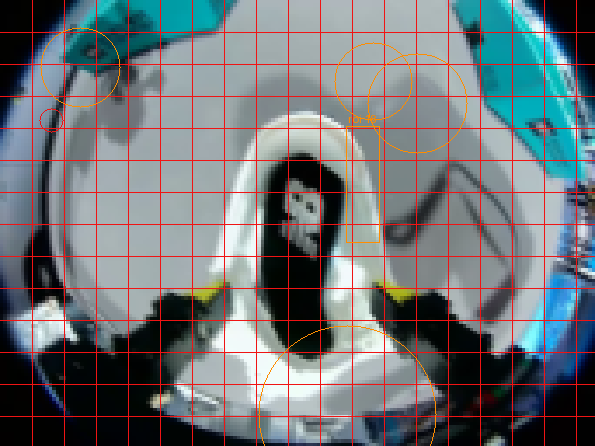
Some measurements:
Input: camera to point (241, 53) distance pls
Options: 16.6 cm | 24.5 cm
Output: 16.6 cm
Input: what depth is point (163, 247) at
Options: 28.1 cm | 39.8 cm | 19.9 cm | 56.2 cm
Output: 19.9 cm
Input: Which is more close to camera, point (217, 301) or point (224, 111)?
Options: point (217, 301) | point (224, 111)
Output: point (217, 301)
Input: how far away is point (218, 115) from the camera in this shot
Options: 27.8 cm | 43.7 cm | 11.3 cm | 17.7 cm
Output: 17.7 cm
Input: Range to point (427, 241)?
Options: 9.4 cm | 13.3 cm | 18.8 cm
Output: 18.8 cm
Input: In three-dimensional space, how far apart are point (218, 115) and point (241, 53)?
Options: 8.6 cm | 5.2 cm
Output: 8.6 cm
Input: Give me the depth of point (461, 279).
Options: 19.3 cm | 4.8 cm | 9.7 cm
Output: 19.3 cm
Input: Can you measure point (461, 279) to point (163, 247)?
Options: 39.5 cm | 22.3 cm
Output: 39.5 cm
